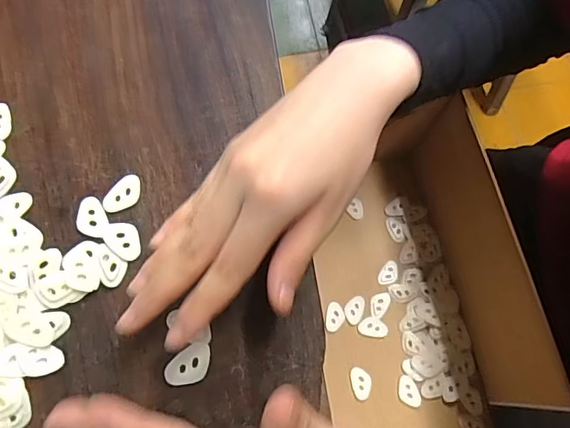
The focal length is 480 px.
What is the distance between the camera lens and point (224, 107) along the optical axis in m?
0.302

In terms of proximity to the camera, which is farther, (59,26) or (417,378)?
(417,378)

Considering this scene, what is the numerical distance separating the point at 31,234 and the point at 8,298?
38 mm

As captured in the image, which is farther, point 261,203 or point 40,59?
point 40,59

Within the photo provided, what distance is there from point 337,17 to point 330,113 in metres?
0.961

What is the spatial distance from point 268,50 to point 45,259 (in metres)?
0.190

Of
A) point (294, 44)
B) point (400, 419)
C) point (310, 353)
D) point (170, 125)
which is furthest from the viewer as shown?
point (294, 44)

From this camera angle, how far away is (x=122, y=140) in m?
0.297

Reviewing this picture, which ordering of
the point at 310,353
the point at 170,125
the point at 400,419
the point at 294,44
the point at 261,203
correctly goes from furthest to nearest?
the point at 294,44 → the point at 400,419 → the point at 170,125 → the point at 310,353 → the point at 261,203

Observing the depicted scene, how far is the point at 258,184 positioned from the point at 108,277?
0.364 feet

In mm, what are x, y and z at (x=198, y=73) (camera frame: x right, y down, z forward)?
(-58, -93, 309)

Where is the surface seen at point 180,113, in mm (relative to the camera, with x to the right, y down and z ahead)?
(-68, -65, 301)

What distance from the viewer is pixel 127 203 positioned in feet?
0.925

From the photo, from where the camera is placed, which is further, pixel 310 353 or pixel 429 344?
pixel 429 344

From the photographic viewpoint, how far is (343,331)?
444 millimetres

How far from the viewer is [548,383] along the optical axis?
16.11 inches

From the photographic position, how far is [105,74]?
0.311m

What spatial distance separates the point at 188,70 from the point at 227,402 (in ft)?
0.672

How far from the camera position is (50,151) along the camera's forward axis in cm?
29.6

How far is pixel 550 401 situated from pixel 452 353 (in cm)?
7.9

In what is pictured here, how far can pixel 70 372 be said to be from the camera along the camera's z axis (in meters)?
0.255

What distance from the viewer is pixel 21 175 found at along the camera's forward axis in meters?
0.290

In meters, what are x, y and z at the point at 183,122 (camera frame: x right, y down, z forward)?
(-0.065, -0.059, 0.299)
